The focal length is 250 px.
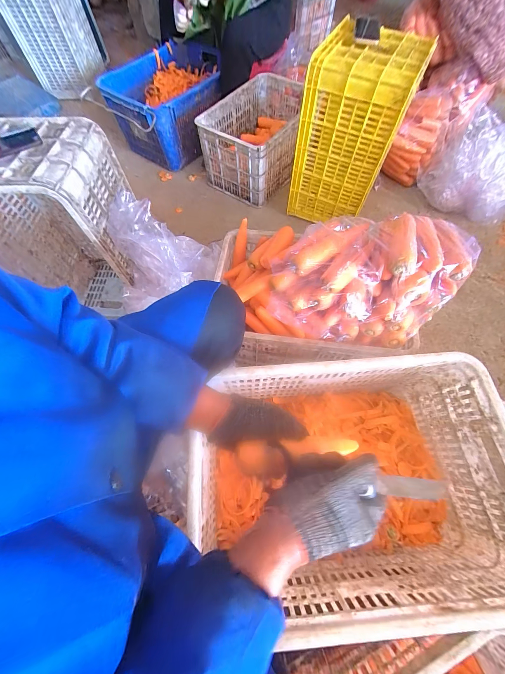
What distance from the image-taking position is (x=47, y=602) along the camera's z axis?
0.149m

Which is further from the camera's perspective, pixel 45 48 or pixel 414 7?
pixel 45 48

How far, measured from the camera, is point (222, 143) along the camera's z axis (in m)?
1.062

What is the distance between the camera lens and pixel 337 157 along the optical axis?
2.876 feet

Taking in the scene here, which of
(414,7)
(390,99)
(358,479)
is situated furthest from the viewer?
(414,7)

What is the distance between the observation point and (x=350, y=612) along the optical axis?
15.69 inches

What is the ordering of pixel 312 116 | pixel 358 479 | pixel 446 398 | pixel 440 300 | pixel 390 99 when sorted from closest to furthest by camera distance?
pixel 358 479 < pixel 440 300 < pixel 446 398 < pixel 390 99 < pixel 312 116

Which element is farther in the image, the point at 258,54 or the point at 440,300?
the point at 258,54

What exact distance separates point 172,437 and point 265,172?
1108mm

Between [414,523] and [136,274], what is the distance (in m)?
1.019

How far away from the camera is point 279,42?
3.891 ft

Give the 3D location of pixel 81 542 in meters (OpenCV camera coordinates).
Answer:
(-0.127, 0.152, 0.188)

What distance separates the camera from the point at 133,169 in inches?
52.88

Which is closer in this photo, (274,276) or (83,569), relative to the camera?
(83,569)

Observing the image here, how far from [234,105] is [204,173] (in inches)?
12.01

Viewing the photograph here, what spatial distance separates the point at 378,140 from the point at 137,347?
0.950 m

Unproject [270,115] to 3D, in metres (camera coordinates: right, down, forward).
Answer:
(0.092, -1.164, 1.330)

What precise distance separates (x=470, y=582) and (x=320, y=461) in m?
0.463

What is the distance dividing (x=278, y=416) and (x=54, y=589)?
9.92 inches

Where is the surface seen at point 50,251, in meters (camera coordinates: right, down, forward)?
(-0.709, -0.298, 0.885)

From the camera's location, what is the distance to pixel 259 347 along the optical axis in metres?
0.696

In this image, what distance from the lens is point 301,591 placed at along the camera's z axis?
470 millimetres

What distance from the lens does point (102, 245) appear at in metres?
0.642
